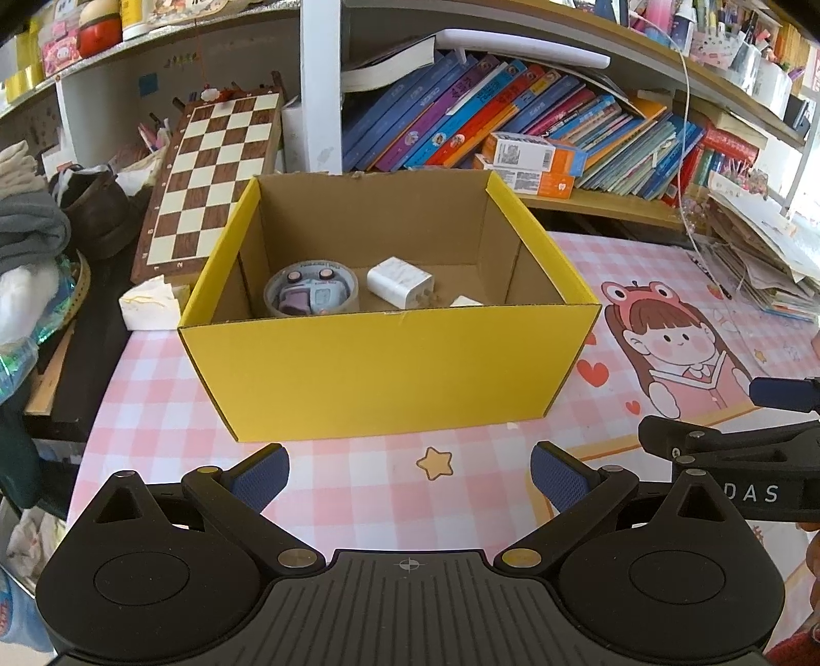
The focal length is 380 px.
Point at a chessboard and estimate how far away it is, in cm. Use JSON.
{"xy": [214, 173], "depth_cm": 35.8}
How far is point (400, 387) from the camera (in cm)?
23.1
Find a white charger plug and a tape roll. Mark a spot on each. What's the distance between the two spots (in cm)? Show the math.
White charger plug: pixel (399, 282), depth ≈ 34.7 cm
Tape roll: pixel (310, 292), depth ≈ 31.8 cm
Gap in the image plane ≈ 7.7 cm
Depth gap = 34.7 - 31.8 = 2.9 cm
Distance = sqrt(gap in the image plane^2 + depth gap^2) = sqrt(7.7^2 + 2.9^2) = 8.2 cm
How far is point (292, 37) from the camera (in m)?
0.47
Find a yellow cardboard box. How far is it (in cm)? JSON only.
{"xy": [389, 369], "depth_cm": 21.7}
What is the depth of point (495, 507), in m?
0.24
